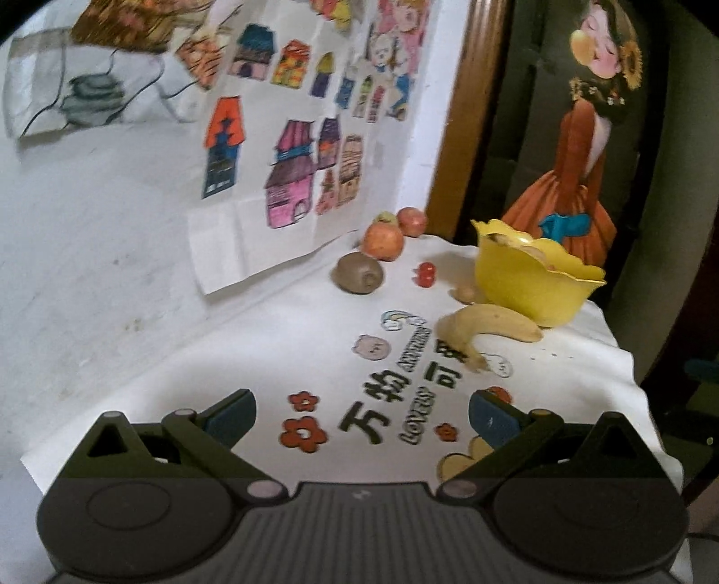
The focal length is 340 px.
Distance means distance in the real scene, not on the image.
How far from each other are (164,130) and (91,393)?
0.18 meters

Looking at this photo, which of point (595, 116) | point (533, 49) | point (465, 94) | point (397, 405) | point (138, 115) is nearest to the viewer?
point (138, 115)

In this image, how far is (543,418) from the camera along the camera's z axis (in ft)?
0.31

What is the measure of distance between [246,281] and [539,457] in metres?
0.29

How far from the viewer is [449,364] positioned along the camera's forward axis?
314 millimetres

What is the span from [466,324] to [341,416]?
0.594ft

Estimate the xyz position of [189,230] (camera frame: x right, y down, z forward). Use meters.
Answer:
(-0.129, -0.061, 0.220)

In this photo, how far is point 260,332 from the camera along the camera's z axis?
0.29 metres

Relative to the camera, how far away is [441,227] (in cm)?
73.3

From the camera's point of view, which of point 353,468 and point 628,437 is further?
point 353,468

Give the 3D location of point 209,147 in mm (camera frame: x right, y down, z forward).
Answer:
(-113, -120, 205)

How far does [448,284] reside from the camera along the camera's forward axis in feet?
1.64

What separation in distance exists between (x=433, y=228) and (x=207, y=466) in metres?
0.74

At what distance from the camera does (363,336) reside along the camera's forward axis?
327mm

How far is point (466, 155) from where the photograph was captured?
2.123 feet

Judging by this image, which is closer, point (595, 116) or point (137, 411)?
point (137, 411)

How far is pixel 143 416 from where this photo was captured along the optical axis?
17.8 centimetres

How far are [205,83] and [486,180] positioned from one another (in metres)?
0.86

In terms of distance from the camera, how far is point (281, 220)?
0.33 meters

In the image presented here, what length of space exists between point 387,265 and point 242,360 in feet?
1.02

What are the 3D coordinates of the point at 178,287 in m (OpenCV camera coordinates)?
(-0.143, -0.019, 0.231)

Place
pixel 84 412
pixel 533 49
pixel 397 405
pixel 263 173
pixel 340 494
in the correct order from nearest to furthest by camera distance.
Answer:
pixel 340 494 → pixel 84 412 → pixel 397 405 → pixel 263 173 → pixel 533 49

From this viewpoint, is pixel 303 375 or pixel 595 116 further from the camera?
pixel 595 116
